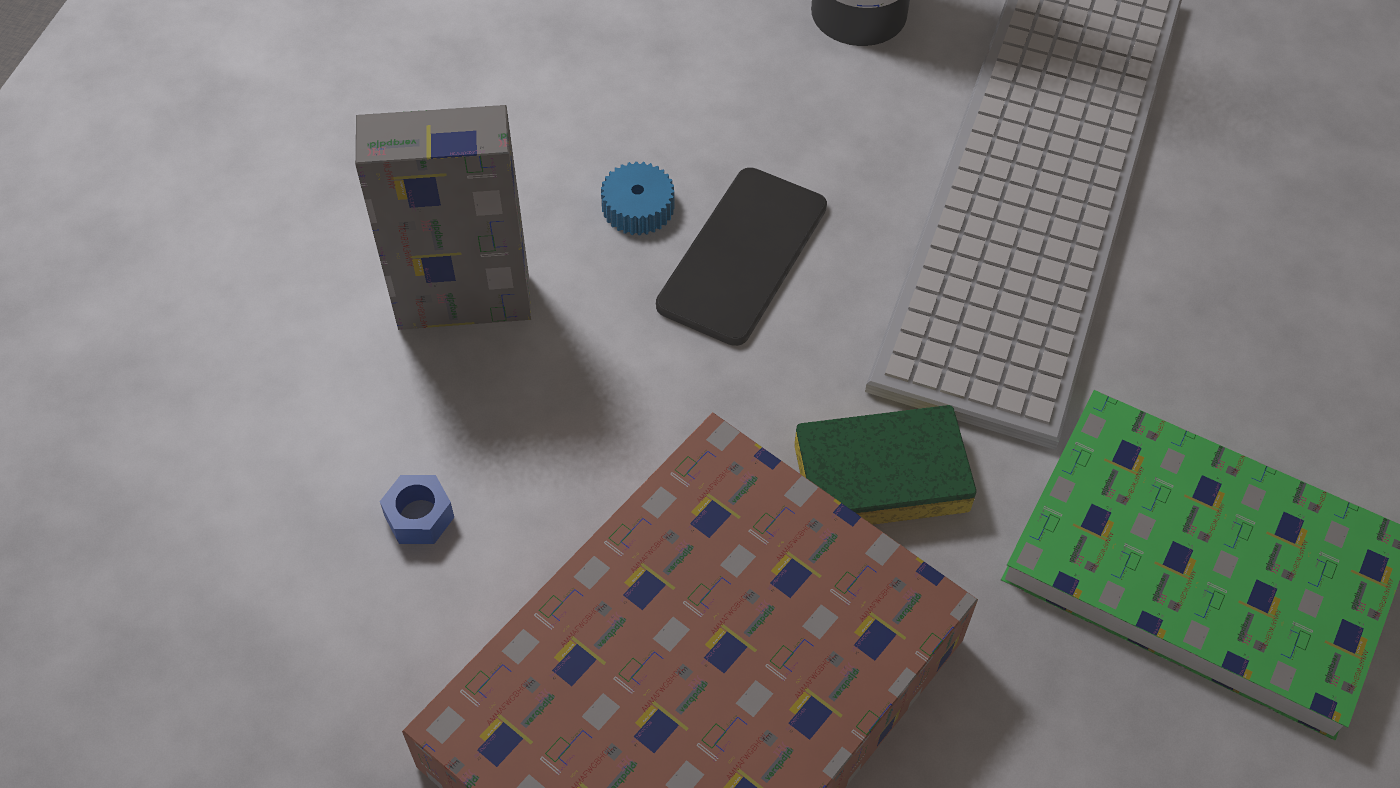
The estimated depth of the sponge @ x=890, y=463 from the camera is 1010 mm.
The depth at the nut @ x=412, y=493 is 1012 mm.
The box @ x=702, y=642 is at a depth of 905 mm.
